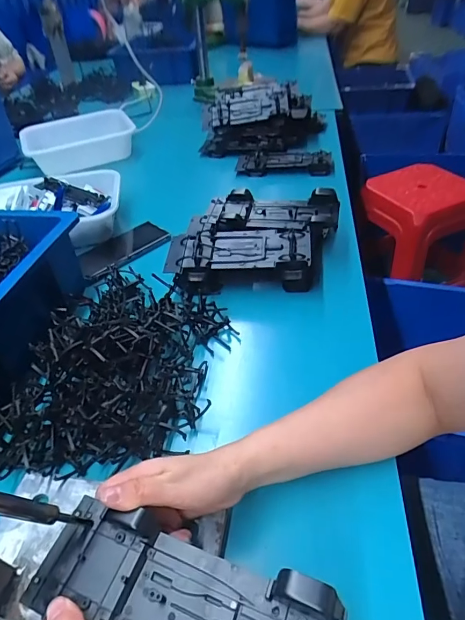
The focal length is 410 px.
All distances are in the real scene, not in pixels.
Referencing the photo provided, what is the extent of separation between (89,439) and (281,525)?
0.195 m

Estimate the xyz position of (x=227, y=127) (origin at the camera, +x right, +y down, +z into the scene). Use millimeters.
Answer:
(-10, -387, 866)

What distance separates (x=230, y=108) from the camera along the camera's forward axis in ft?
2.839

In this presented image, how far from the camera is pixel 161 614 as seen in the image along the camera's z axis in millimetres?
248

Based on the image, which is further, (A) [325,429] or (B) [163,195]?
(B) [163,195]

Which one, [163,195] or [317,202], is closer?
[317,202]

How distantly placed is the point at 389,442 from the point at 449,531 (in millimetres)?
223

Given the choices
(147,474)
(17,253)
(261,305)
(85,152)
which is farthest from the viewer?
(85,152)

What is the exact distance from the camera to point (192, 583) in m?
0.257

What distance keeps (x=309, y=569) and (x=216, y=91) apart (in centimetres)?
120.6

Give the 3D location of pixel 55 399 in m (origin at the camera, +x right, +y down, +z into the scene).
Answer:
(-0.176, 0.089, 0.405)

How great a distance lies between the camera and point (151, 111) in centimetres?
111.6

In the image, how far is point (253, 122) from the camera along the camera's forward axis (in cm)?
86.7

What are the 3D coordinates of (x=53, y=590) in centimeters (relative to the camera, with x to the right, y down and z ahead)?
(-11.5, 18.0, 26.1)

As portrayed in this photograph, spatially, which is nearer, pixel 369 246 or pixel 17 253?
pixel 17 253

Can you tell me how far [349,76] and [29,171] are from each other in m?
1.220

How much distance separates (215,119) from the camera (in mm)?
865

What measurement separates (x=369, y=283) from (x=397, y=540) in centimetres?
90.8

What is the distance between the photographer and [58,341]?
0.406 metres

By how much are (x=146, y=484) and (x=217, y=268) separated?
0.300 metres

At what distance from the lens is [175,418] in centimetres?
42.0

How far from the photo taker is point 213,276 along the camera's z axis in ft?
1.744

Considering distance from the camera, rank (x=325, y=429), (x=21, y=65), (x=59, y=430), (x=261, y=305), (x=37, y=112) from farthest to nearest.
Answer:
(x=21, y=65) > (x=37, y=112) > (x=261, y=305) > (x=59, y=430) > (x=325, y=429)
